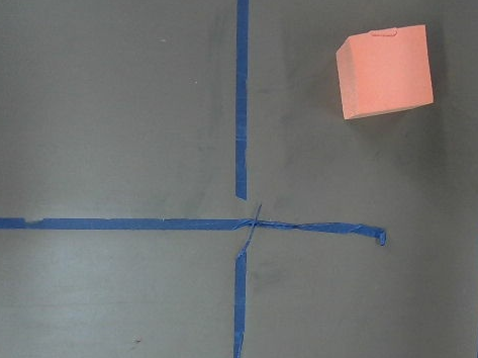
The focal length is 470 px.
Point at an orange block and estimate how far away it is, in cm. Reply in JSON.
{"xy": [385, 75], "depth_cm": 36.9}
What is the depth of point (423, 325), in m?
0.454
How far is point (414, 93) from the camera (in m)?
0.372
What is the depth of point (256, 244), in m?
0.433
